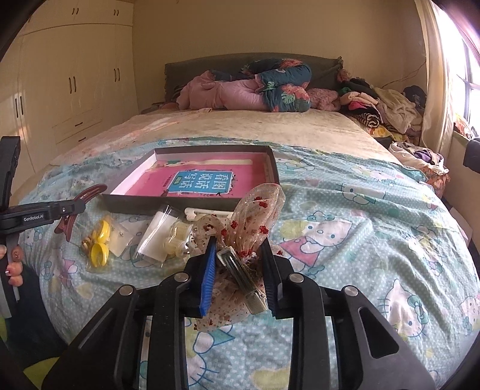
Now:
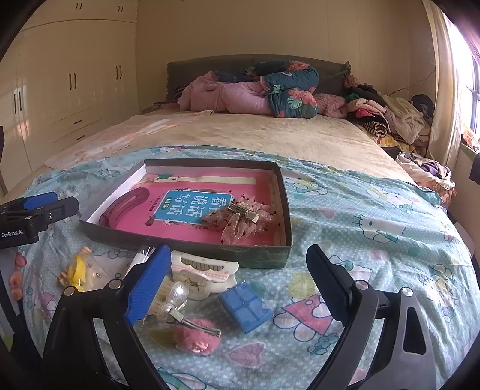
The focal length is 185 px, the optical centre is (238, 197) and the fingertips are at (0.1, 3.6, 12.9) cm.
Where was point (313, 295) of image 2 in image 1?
[301, 236]
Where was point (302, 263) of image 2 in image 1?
[291, 216]
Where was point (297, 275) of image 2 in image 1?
[287, 222]
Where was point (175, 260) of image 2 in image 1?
[189, 213]
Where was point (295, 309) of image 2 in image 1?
[286, 245]
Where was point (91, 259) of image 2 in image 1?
[115, 223]
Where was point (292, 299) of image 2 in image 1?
[284, 239]
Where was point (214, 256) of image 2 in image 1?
[221, 209]
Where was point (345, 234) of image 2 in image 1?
[327, 195]
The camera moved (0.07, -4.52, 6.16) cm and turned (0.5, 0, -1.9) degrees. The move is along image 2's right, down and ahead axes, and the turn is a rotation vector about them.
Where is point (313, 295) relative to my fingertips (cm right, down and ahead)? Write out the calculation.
In image 1: (301, 236)
Lens distortion: too large to triangulate
Depth by eye ≈ 15.6 cm
Right of the camera ≈ 7.6 cm
Down from the camera ≈ 10.0 cm
From the fingertips = (right, down, depth) - fingertips = (7.6, 10.0, 15.6) - (0.1, 3.6, 12.9) = (7.5, 6.4, 2.7) cm
Would the fingertips close on that exact spot? no
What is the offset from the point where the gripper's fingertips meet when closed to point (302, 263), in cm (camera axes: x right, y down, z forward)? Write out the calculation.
In image 1: (291, 216)
Lens distortion: too large to triangulate
Depth by eye ≈ 20.0 cm
Right of the camera ≈ 7.6 cm
Down from the camera ≈ 7.9 cm
From the fingertips = (right, down, depth) - fingertips = (7.6, 7.9, 20.0) - (0.1, 3.6, 12.9) = (7.5, 4.3, 7.1) cm
Would the fingertips close on that exact spot? no
